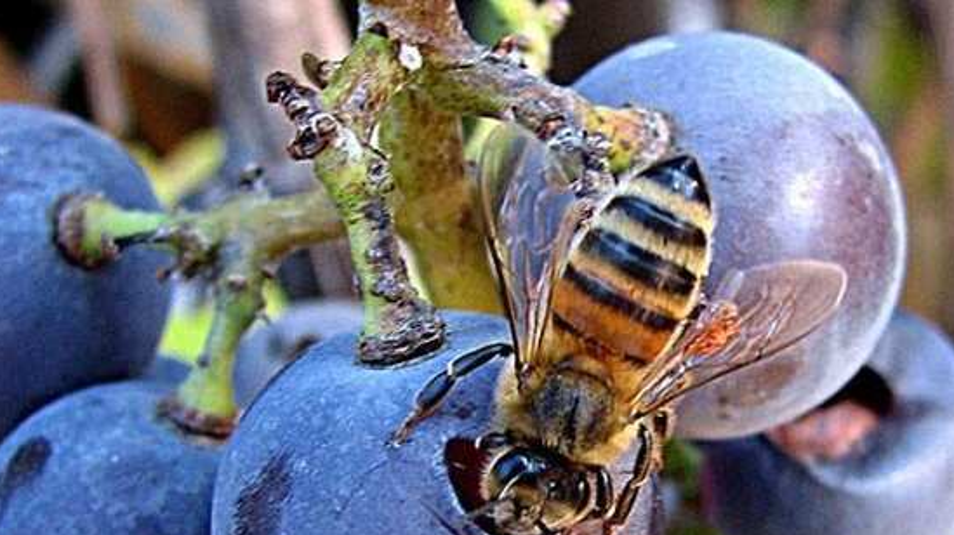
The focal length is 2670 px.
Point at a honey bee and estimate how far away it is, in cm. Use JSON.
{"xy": [605, 332], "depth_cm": 9.5}
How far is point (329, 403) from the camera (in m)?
0.10
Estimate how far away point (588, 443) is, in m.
0.09
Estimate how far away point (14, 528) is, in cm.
10.9
